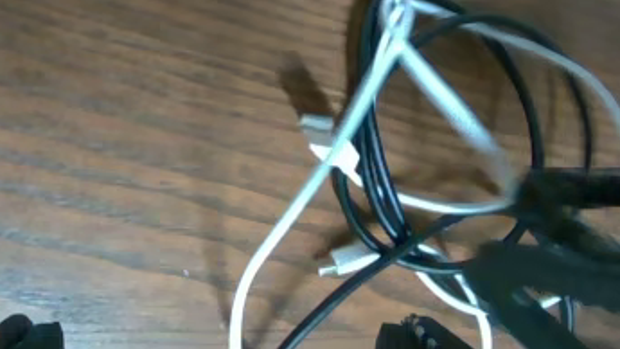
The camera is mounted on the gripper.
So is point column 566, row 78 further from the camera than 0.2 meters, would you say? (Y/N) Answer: Y
